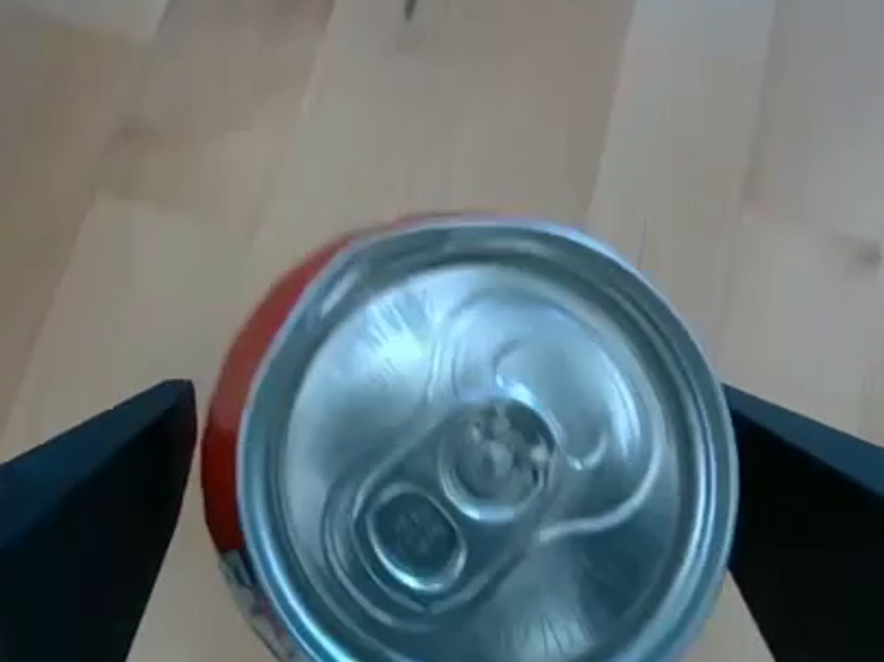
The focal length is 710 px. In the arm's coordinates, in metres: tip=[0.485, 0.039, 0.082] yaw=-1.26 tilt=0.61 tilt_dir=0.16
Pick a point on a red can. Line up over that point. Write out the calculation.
Red can: at (477, 464)
Going straight down, the gripper lands at: (428, 408)
Gap right in the image ≈ 0.002 m
Gap up in the image ≈ -0.009 m
Image right, in the arm's axes = (cos(yaw), sin(yaw)) = (cos(-1.26), sin(-1.26)) = (0.306, -0.952)
Image up, in the arm's axes = (-sin(yaw), cos(yaw)) = (0.952, 0.306)
Move = gap right × image right + gap up × image up = 0.002 × (0.306, -0.952) + (-0.009) × (0.952, 0.306) = (-0.008, -0.005) m
Goal = tip + move = (0.485, 0.039) + (-0.008, -0.005) = (0.477, 0.034) m
Length of the move = √((-0.008)² + (-0.005)²) = 0.009 m
Lined up to begin with (within 0.02 m)? 0.009 < 0.02, so yes
